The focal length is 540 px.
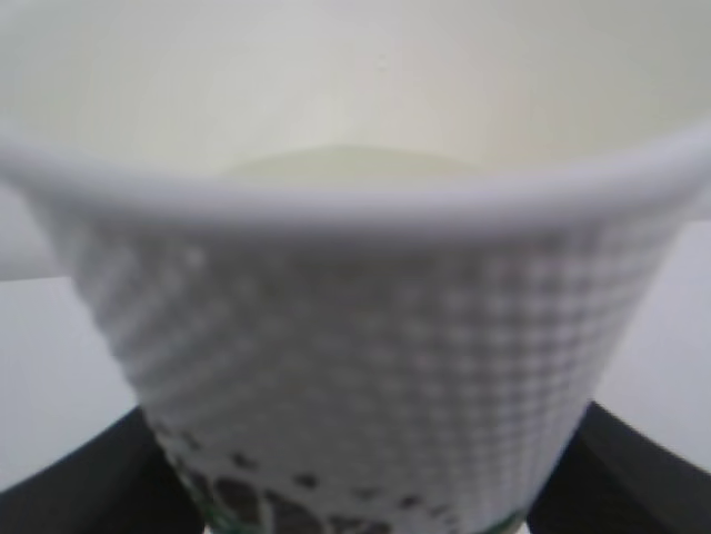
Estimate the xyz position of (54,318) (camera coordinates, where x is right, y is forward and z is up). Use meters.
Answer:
(-0.165, 0.302, -0.038)

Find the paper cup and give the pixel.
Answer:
(367,368)

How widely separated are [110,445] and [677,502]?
0.243 ft

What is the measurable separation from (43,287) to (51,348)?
2.23 inches

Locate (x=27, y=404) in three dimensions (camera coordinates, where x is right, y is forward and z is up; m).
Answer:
(-0.151, 0.254, -0.071)

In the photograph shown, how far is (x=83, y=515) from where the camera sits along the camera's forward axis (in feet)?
0.210

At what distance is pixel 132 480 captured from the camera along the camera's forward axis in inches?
2.85

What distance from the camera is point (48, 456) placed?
0.232m

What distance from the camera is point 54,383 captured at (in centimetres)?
26.5

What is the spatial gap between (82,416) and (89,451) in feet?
0.655

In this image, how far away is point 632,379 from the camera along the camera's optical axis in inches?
10.92

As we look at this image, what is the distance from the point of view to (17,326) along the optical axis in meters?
0.296

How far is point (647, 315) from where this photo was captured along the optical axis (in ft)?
1.047

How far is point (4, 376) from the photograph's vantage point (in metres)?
0.267
